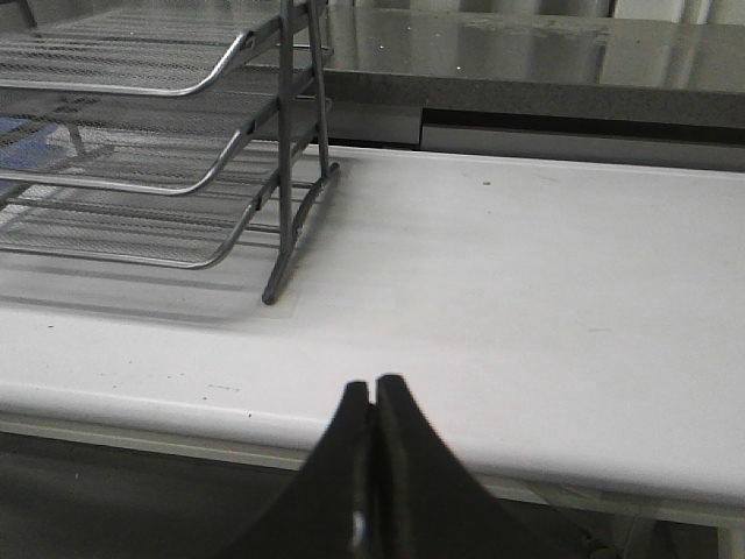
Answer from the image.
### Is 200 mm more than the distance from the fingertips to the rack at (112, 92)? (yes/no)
no

